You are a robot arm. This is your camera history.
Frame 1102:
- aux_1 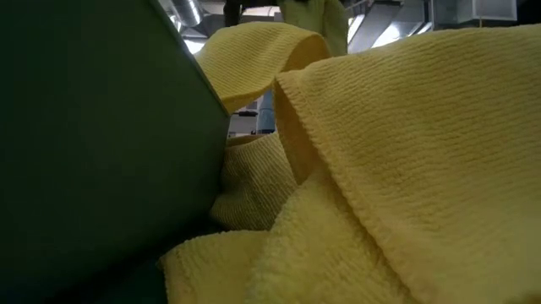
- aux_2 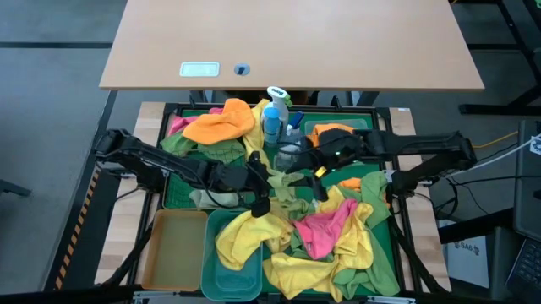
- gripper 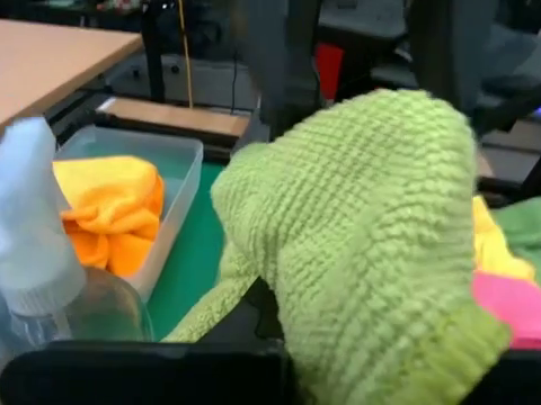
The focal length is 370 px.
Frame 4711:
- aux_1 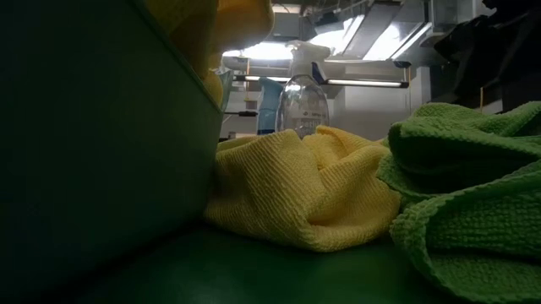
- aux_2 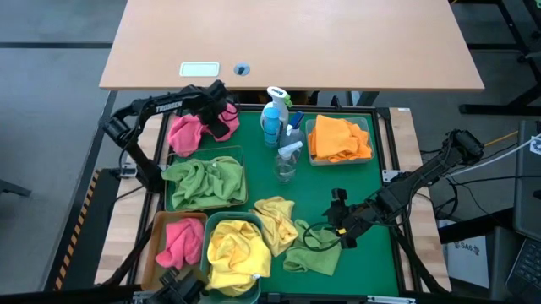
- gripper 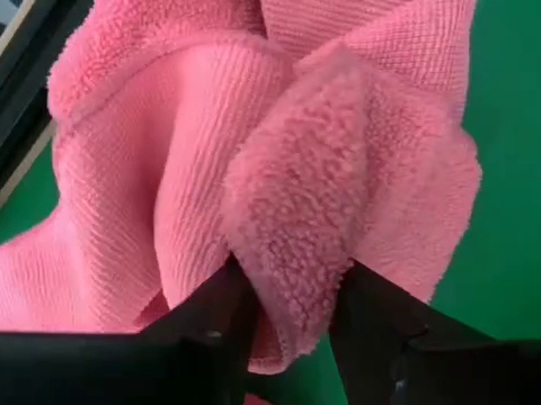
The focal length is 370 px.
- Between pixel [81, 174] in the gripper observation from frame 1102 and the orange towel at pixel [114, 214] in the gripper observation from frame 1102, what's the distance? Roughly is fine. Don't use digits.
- sixty-nine millimetres
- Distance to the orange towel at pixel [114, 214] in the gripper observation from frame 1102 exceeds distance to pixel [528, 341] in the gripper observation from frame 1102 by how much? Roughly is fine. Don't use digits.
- ninety-three millimetres
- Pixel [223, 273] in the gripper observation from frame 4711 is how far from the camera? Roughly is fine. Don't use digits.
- eighty-seven millimetres
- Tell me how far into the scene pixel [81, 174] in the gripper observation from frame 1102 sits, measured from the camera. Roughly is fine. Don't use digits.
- three hundred seventy-seven millimetres
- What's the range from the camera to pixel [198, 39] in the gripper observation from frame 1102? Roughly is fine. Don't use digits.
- two thousand six hundred sixty-three millimetres
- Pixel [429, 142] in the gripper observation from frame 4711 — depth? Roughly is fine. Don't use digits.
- one hundred two millimetres
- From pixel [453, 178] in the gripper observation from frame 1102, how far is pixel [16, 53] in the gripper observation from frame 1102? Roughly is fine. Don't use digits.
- one thousand sixty millimetres
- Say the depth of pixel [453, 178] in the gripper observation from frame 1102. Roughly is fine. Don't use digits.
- sixty-four millimetres
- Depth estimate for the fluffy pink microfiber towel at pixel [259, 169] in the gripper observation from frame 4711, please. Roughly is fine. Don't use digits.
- eighty-six millimetres
